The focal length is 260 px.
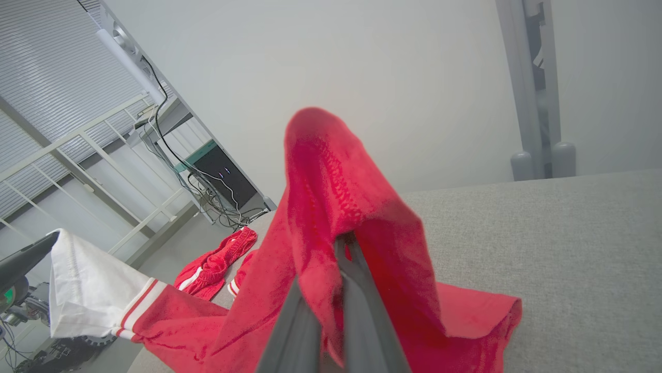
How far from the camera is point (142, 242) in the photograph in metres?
2.069

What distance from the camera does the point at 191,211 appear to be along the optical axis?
227.4cm

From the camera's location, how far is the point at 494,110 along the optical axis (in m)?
0.499

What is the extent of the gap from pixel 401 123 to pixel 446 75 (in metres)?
0.138

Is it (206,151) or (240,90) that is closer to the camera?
(240,90)

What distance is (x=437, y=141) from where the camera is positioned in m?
0.597

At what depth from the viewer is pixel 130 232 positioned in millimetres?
1999

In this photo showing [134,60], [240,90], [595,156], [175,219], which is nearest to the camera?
[595,156]

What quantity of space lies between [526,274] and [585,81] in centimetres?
41.9

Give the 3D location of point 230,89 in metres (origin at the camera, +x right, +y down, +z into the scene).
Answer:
(-0.315, -0.369, 0.793)

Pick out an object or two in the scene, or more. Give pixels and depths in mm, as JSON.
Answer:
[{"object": "dark box", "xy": [228, 182], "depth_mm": 1779}]

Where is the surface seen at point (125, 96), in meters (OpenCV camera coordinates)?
(-1.541, -0.829, 1.852)

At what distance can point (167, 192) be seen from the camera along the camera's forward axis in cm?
216.9

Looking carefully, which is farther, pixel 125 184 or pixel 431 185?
pixel 125 184

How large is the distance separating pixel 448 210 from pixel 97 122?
2.398 meters

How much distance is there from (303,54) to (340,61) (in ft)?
0.319

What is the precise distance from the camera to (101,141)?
1811 millimetres

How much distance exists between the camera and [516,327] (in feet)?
0.634
